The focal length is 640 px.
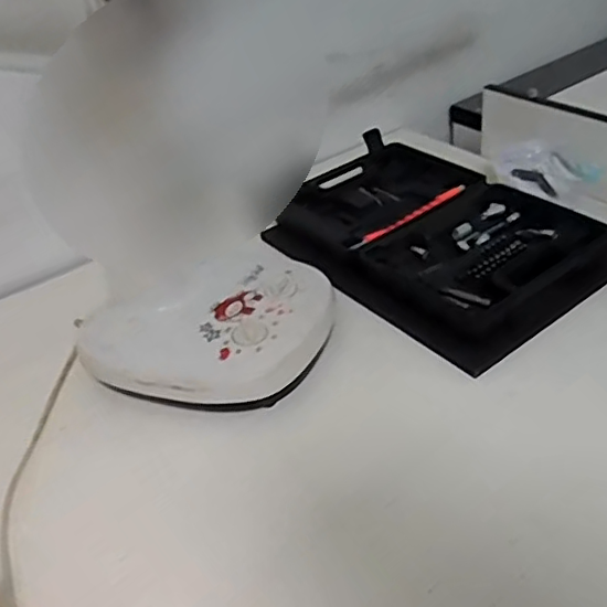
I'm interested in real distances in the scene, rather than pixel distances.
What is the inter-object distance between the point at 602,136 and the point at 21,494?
2.145ft

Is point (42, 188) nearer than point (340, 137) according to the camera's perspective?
Yes

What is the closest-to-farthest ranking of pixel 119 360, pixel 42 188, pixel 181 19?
pixel 119 360, pixel 42 188, pixel 181 19

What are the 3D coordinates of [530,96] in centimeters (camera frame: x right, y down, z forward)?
(27.4, -24.9, 76.8)

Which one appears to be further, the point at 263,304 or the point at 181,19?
the point at 181,19

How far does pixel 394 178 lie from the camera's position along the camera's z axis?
792 mm

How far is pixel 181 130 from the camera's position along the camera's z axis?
88.3 cm

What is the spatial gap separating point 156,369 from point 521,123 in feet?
1.73

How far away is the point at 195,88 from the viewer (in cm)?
88.2

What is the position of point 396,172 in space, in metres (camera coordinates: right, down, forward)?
(0.117, -0.162, 0.803)

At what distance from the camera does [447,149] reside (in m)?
0.90

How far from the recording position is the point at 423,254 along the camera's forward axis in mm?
658

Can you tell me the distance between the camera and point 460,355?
0.54 meters

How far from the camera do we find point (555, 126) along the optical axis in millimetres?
717

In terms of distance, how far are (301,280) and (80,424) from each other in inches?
9.12

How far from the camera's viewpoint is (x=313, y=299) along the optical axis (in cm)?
58.8

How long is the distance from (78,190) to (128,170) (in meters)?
0.07

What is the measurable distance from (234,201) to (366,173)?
0.21 m

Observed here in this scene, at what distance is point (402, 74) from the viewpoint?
0.94m

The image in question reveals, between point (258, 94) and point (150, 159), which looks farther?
point (258, 94)

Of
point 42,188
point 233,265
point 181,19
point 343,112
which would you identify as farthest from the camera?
point 343,112

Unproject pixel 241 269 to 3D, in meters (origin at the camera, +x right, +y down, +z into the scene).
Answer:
(-0.059, -0.032, 0.636)

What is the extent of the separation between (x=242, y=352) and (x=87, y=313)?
0.20 m
